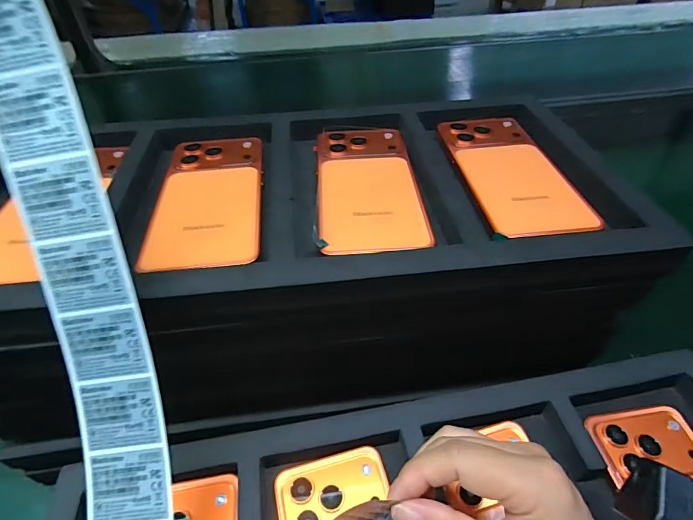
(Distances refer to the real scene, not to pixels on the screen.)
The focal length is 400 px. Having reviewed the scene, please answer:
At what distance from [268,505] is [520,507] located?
17.6cm

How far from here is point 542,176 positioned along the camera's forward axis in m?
0.32

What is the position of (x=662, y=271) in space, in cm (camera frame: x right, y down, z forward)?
(20.0, 0.7, 25.6)

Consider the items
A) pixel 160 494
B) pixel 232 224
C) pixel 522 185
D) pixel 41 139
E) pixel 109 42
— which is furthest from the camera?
pixel 109 42

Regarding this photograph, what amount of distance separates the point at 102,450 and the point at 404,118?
330 mm

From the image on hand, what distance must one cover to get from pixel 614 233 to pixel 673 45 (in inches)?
60.26

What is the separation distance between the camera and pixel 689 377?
313mm

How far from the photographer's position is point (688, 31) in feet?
4.13

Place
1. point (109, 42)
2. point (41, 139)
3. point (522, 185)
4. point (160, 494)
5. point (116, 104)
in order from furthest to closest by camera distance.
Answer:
point (109, 42) → point (116, 104) → point (522, 185) → point (160, 494) → point (41, 139)

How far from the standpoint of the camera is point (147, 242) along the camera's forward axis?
26.3 cm

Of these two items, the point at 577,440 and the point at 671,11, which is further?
the point at 671,11

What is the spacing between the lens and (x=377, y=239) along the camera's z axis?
26.6 cm

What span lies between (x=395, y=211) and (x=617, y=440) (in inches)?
9.05

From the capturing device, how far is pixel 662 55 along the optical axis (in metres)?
1.33

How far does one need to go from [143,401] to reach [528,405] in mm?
263

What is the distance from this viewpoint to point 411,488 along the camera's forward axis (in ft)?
0.62

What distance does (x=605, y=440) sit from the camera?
0.954 ft

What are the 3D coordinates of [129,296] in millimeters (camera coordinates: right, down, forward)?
(-107, 18, 199)

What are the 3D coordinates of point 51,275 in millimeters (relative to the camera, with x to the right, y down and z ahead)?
(-145, 8, 198)

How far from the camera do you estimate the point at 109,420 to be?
209 mm

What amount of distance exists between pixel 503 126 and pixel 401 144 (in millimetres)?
98

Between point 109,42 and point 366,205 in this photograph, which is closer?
point 366,205

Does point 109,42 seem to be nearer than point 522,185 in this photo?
No
